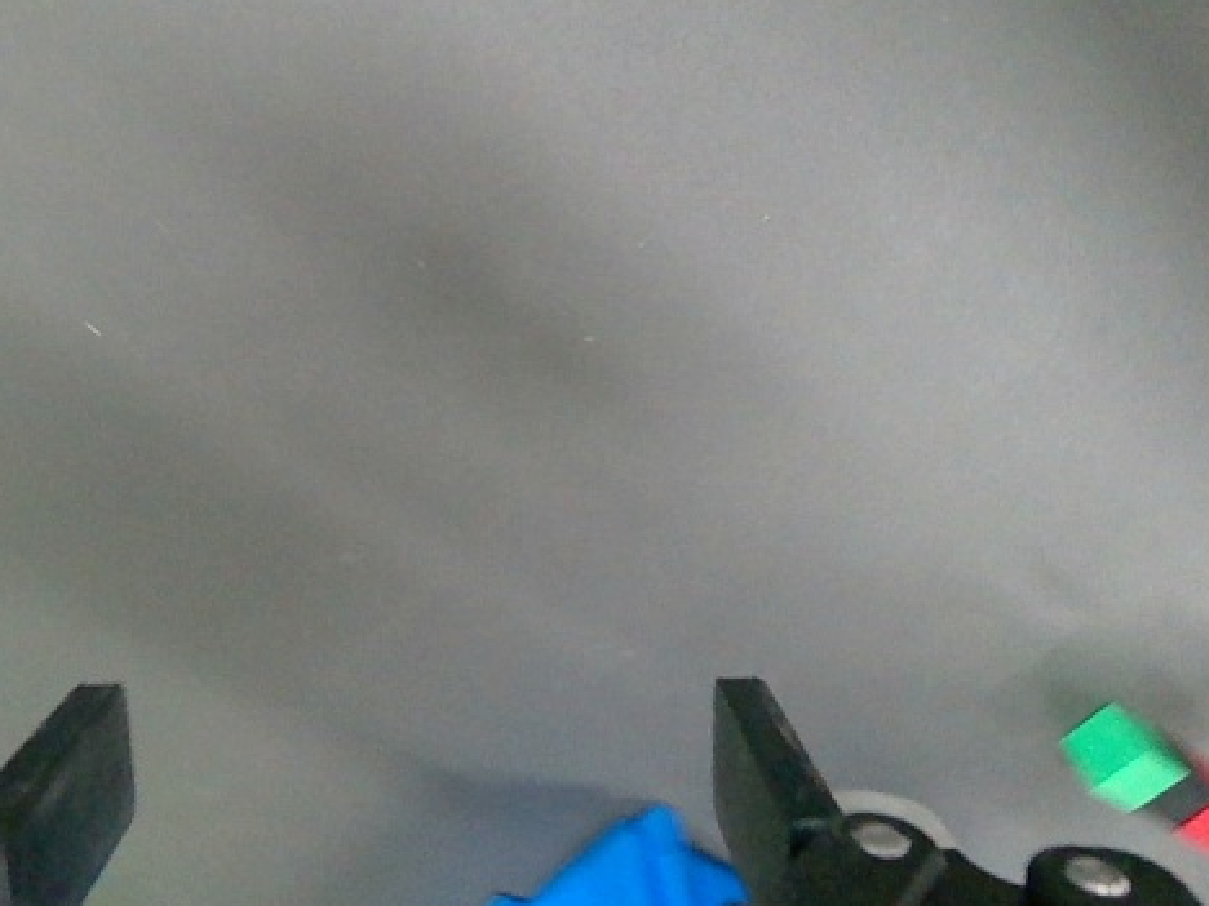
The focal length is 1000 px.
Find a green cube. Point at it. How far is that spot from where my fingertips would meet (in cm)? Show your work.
Where the fingertips would meet: pixel (425, 748), depth ~ 16.4 cm
Green cube: pixel (1127, 765), depth ~ 53.5 cm
Ahead = object depth - fingertip depth = 53.5 - 16.4 = 37.1 cm
Right of the fingertips ~ 35.5 cm
Down from the fingertips ~ 15.1 cm
Total distance = sqrt(ahead**2 + right**2 + down**2) = sqrt(37.1**2 + 35.5**2 + 15.1**2) = 53.5 cm
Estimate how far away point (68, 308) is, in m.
0.421
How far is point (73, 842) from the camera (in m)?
0.131
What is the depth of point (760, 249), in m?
0.422
